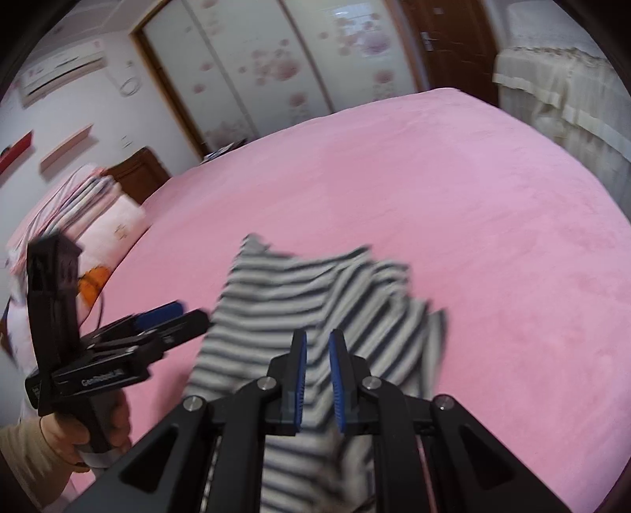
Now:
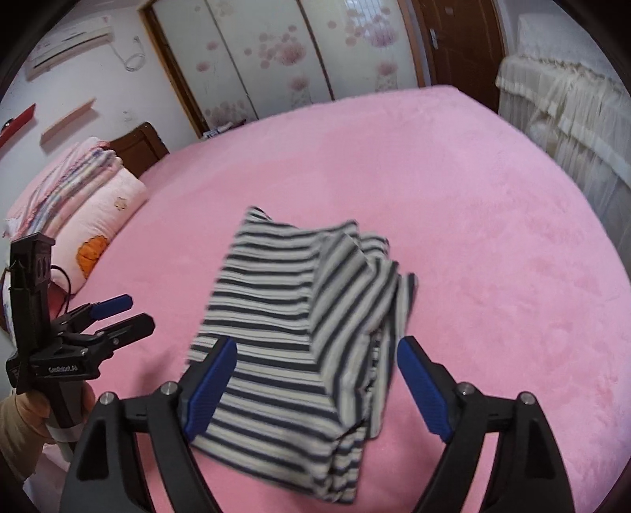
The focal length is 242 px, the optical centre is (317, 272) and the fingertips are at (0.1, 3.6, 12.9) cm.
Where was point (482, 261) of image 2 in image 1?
[518, 282]
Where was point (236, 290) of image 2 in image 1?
[232, 336]
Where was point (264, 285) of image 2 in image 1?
[263, 330]
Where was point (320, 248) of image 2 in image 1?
[330, 283]
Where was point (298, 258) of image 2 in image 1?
[303, 295]
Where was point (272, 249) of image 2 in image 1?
[271, 287]
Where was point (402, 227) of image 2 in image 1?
[421, 249]
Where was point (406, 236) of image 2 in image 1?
[426, 259]
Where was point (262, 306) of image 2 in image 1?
[262, 354]
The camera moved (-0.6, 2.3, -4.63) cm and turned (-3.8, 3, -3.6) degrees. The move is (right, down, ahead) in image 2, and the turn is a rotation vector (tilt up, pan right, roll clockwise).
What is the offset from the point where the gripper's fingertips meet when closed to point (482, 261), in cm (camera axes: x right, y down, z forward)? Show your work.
In image 1: (518, 282)
Lens distortion: too large to triangulate
Estimated depth ~ 22.5 cm
Right of the camera ~ 18.5 cm
Down from the camera ~ -1.3 cm
Offset = (right, down, depth) - fingertips = (18.5, -1.3, 22.5) - (0.1, 3.6, 12.9) = (18.4, -4.9, 9.6) cm
Between the fingers? no
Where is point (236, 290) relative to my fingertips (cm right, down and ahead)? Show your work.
In image 1: (232, 336)
Lens distortion: too large to triangulate
Estimated depth ~ 29.7 cm
Right of the camera ~ -10.3 cm
Down from the camera ~ 2.2 cm
Offset = (right, down, depth) - fingertips = (-10.3, 2.2, 29.7) - (0.1, 3.6, 12.9) = (-10.4, -1.4, 16.8) cm
Between the fingers? no
